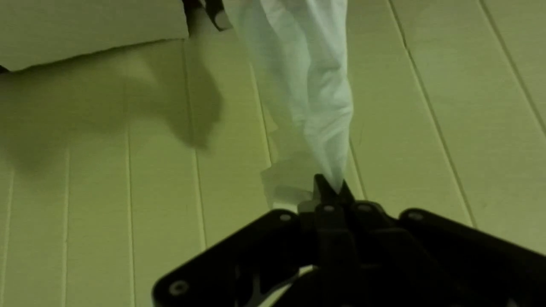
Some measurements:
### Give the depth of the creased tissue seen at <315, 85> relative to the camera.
0.156 metres.

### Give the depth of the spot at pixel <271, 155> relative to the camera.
0.338 metres.

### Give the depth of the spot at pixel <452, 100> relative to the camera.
0.296 metres.

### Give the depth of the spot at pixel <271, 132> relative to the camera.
0.346 metres.

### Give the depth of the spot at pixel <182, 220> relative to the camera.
0.341 metres.

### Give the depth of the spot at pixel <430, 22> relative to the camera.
0.322 metres.

